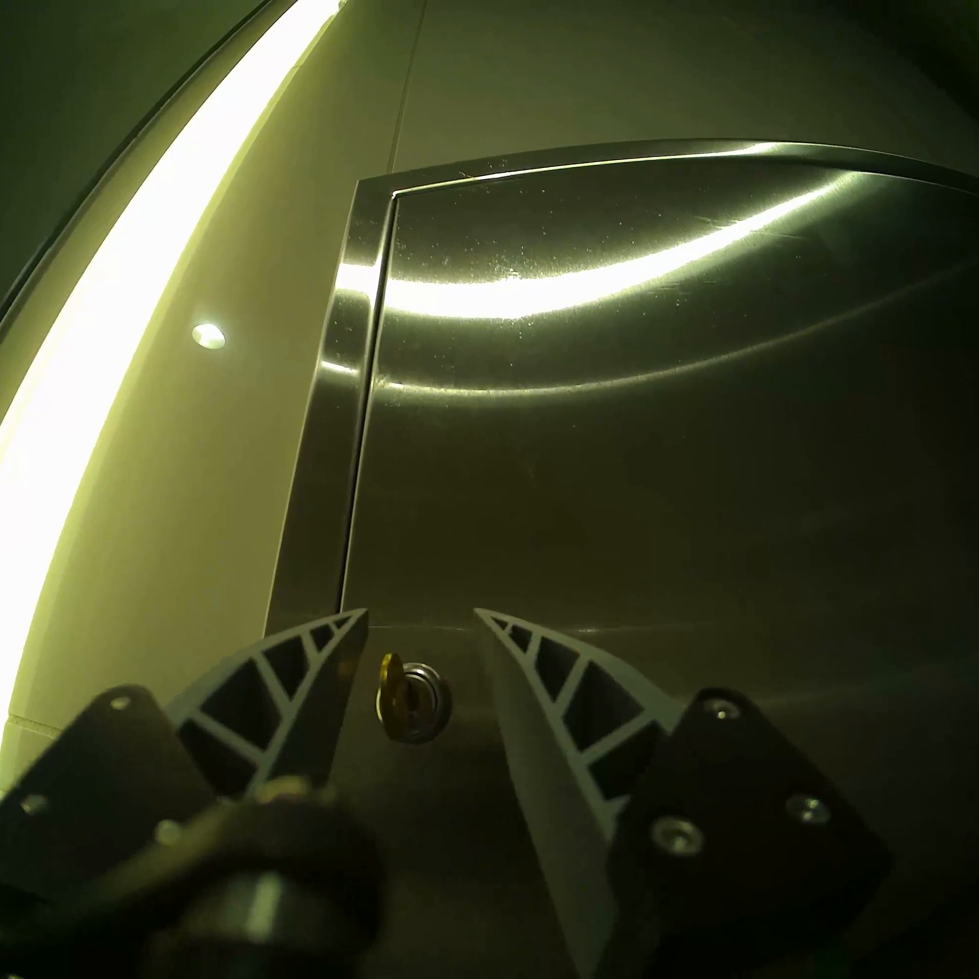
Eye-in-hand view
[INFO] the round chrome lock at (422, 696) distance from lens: 13.5 centimetres
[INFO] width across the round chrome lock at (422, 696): 2.2 centimetres
